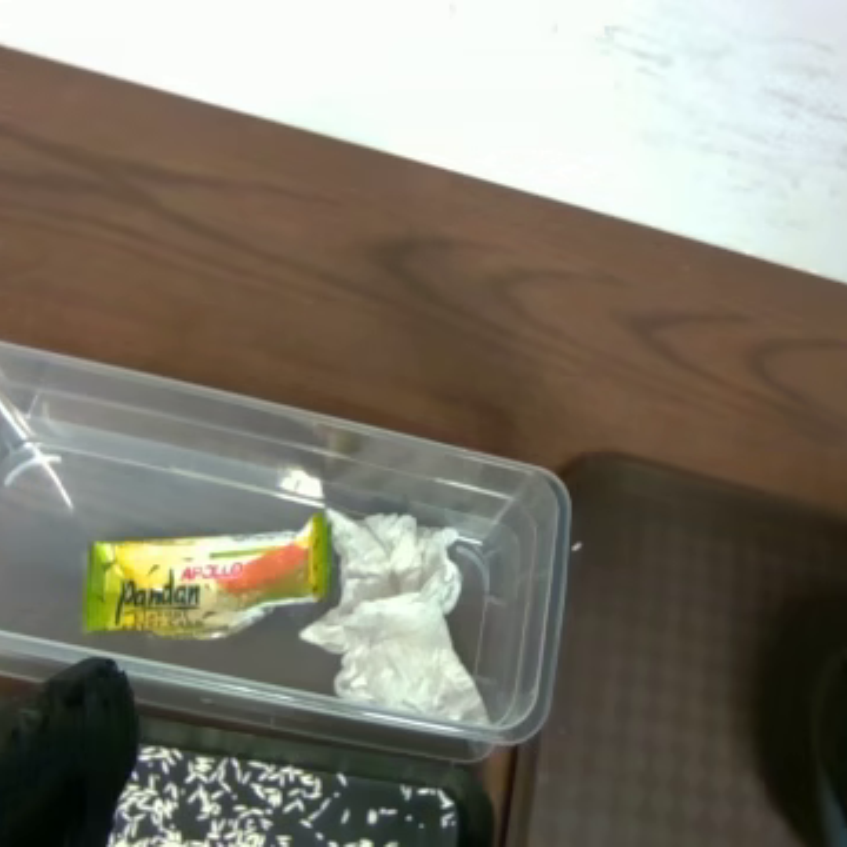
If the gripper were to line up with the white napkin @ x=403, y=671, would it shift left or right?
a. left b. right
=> a
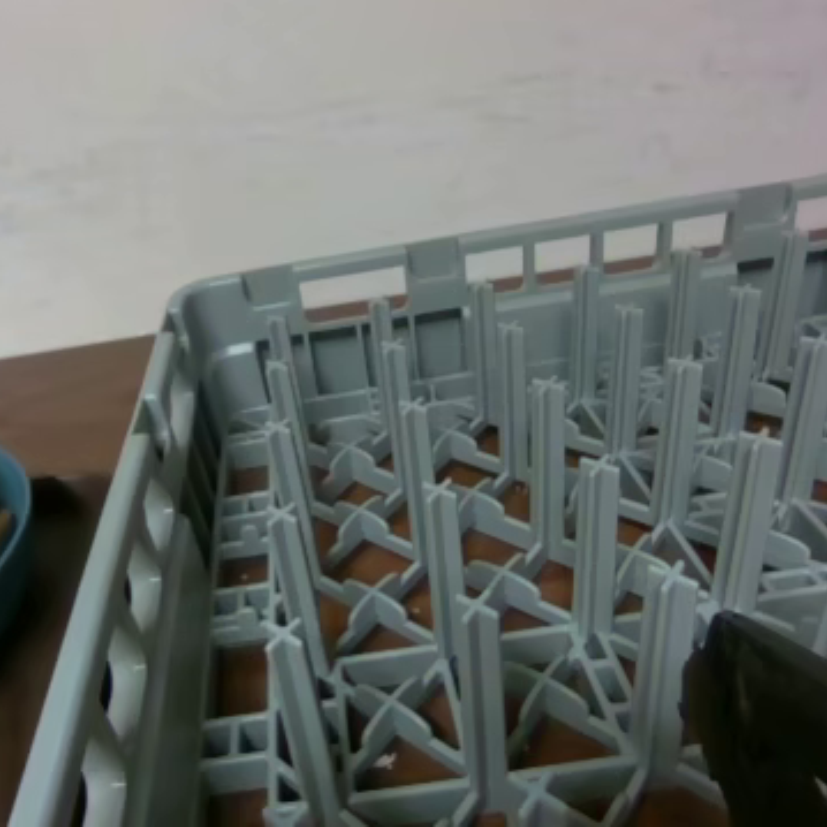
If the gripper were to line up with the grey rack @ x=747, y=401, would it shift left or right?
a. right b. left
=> a
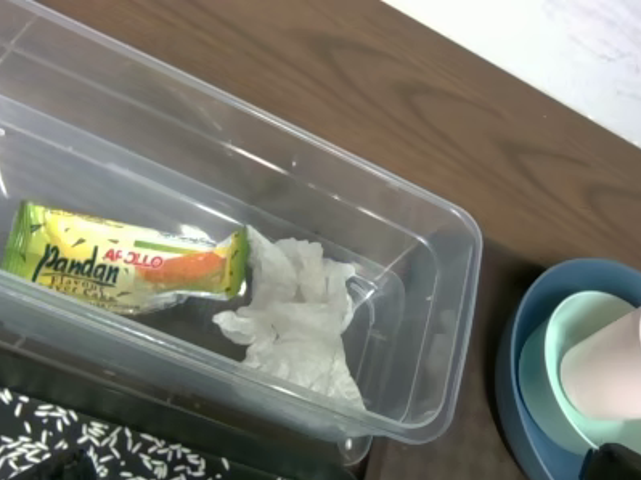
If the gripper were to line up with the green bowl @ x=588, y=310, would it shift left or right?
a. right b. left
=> a
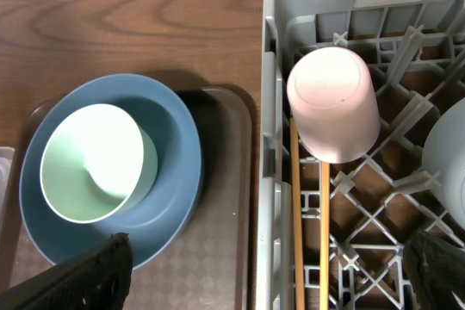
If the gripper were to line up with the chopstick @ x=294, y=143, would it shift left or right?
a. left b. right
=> b
